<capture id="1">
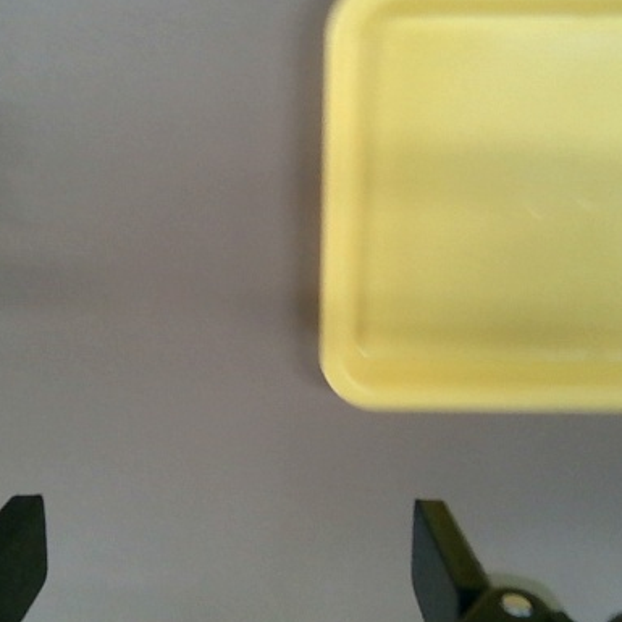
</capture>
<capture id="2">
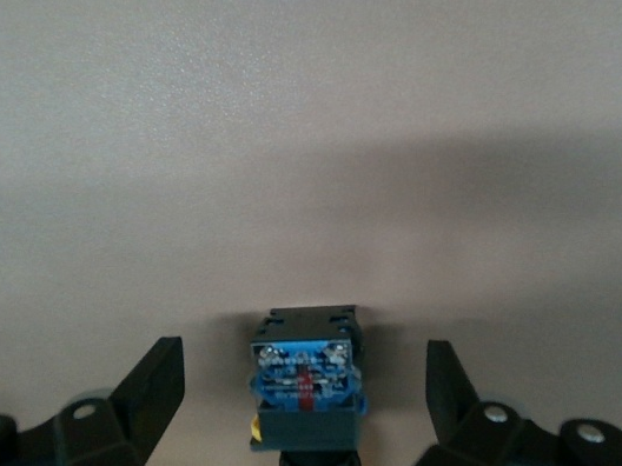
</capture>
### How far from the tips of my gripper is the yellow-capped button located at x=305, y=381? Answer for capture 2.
Looks like 21 mm.

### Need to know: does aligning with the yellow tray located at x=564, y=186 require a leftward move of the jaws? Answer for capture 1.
nope

